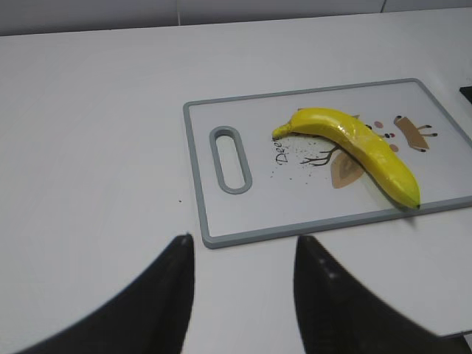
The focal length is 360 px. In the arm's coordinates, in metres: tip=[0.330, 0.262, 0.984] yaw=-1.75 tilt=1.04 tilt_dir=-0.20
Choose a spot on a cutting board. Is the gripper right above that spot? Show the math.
Cutting board: at (222, 236)
Going straight down, the gripper lands: below the image
Error right in the image ≈ -0.009 m
Error up in the image ≈ 0.125 m
Image right, in the arm's axes = (cos(yaw), sin(yaw)) = (cos(-1.75), sin(-1.75)) = (-0.178, -0.984)
Image up, in the arm's axes = (-sin(yaw), cos(yaw)) = (0.984, -0.178)
Move = error right × image right + error up × image up = -0.009 × (-0.178, -0.984) + 0.125 × (0.984, -0.178) = (0.125, -0.013) m
Target = tip + move = (0.330, 0.262) + (0.125, -0.013) = (0.455, 0.249) m
Length of the move = √(0.125² + (-0.013)²) = 0.126 m
Lined up (within 0.02 m)? 0.126 ≥ 0.02, so no
